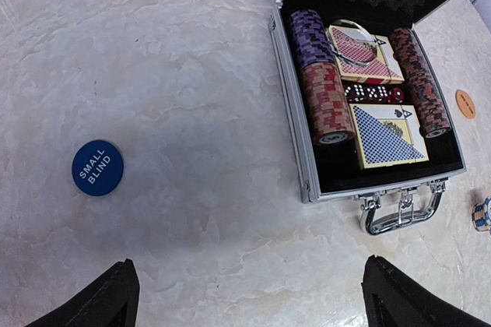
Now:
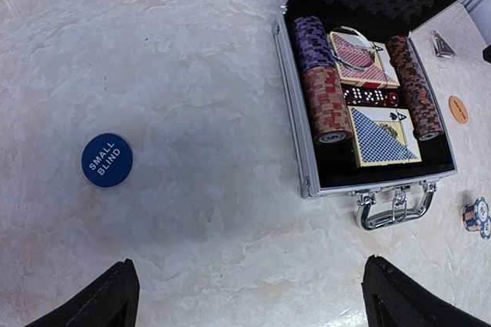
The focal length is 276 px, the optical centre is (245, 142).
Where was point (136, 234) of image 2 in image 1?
[129, 244]
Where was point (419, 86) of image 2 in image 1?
[425, 80]
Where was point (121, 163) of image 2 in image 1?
[112, 171]
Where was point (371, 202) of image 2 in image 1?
[376, 205]
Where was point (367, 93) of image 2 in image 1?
[370, 90]
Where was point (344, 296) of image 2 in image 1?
[348, 304]
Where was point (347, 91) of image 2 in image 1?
[348, 88]
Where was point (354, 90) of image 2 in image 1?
[356, 87]
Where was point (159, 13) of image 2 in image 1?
[150, 13]
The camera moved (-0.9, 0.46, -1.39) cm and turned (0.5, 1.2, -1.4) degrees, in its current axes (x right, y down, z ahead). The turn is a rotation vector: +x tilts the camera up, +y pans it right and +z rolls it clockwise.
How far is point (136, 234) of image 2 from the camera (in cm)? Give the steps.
Same point in image 1: (129, 244)
Lens distortion: too large to triangulate
Depth by eye ≈ 20.9 cm
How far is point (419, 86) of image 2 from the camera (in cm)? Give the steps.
Same point in image 1: (425, 80)
Lens distortion: too large to triangulate
Depth by eye ≈ 28.2 cm
